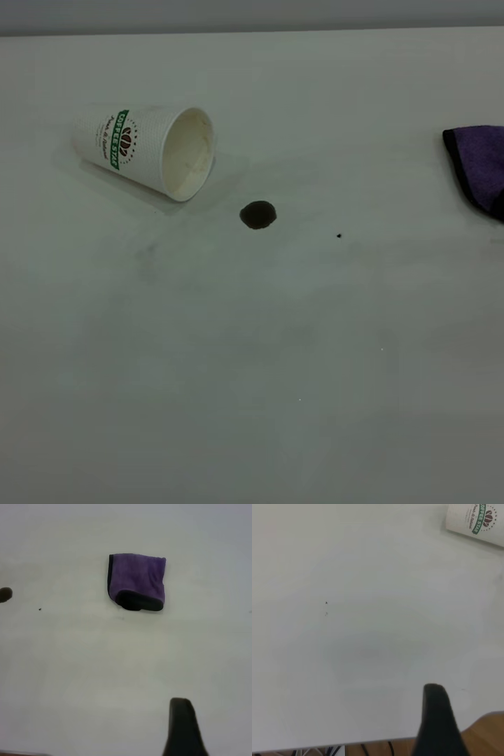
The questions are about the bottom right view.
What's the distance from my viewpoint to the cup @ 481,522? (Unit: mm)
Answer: 551 millimeters
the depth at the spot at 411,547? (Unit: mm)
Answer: 603 millimeters
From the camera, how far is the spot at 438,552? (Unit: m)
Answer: 0.596 meters
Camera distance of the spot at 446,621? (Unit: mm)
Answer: 537 millimeters
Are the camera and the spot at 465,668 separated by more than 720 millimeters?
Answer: no
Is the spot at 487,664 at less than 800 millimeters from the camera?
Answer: yes
